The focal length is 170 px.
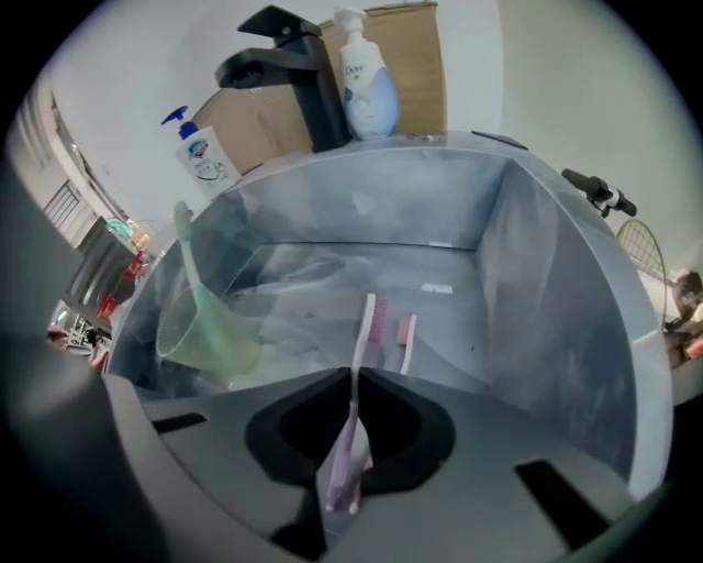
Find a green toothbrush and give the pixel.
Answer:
(185, 247)

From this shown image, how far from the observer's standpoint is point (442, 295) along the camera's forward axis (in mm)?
178

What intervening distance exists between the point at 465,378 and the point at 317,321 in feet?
0.546

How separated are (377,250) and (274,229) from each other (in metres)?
0.191

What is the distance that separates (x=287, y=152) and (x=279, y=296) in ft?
0.947

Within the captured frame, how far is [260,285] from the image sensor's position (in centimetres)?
25.6

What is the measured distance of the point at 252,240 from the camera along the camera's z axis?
310 mm

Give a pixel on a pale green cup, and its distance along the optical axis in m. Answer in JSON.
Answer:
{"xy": [203, 330], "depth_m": 0.110}

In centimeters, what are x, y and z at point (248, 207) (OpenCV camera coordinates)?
(-18.2, -13.5, 24.3)

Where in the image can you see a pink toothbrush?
(367, 330)

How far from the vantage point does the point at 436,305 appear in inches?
6.79

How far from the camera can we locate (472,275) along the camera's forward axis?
7.15 inches

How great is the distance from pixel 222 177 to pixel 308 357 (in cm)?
31.5

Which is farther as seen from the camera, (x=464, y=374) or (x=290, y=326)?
(x=290, y=326)

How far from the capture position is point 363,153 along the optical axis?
0.467 feet

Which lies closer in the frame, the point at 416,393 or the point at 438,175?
the point at 416,393

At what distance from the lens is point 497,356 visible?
11.6cm

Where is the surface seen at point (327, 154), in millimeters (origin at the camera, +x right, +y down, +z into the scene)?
(-31, -155, 166)

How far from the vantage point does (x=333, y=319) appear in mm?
191

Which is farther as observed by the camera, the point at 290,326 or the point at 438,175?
the point at 290,326
